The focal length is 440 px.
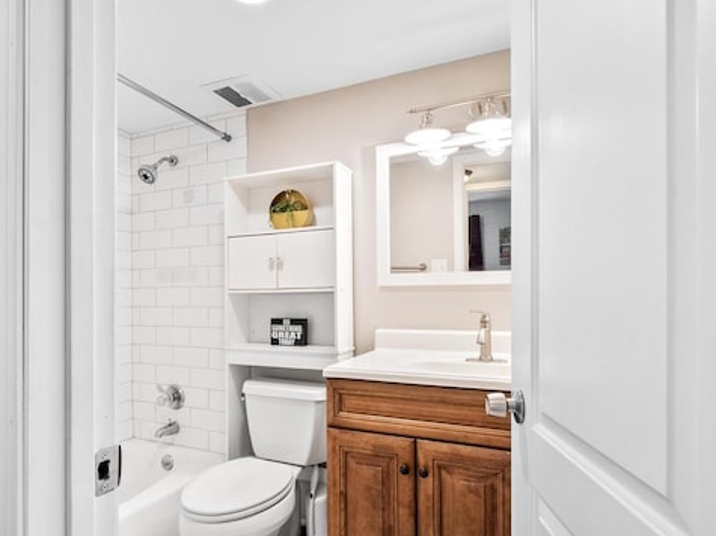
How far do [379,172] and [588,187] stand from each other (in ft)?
5.21

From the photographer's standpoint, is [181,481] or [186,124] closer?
[181,481]

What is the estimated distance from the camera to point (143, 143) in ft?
8.66

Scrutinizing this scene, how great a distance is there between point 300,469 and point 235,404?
50 centimetres

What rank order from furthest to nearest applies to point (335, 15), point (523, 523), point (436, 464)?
point (335, 15), point (436, 464), point (523, 523)

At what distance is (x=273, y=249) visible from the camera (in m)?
2.17

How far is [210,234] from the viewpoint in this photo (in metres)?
2.45

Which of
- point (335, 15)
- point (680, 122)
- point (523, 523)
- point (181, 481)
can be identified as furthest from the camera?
point (181, 481)

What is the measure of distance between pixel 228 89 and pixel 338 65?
1.85 feet

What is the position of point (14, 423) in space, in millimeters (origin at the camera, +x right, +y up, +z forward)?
(-371, -168, 438)

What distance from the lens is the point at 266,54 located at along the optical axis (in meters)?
1.90

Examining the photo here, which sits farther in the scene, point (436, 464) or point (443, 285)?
point (443, 285)

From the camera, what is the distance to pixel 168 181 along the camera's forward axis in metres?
2.56

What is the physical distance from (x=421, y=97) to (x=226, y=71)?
2.95 ft

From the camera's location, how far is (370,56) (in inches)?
77.5

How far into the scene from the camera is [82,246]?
0.50m

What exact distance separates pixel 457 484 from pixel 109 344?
122cm

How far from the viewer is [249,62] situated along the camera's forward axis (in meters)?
1.95

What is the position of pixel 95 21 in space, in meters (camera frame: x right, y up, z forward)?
(-0.32, 0.30, 0.53)

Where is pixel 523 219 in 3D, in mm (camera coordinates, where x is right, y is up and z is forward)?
(303, 88, 853)

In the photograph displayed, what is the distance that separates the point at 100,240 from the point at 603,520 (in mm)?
716

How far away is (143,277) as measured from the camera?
2.61m
